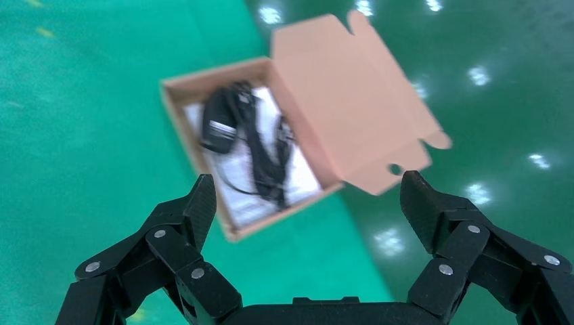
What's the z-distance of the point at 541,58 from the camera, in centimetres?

About 78.9 centimetres from the camera.

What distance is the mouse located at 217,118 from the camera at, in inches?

Maybe 17.4 inches.

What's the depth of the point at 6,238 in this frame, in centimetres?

It's about 33.4 centimetres away.

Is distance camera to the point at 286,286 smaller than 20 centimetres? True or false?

False

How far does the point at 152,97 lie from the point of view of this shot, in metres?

Its depth is about 0.458 metres.

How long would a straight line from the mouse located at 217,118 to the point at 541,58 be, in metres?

Approximately 0.888 metres.

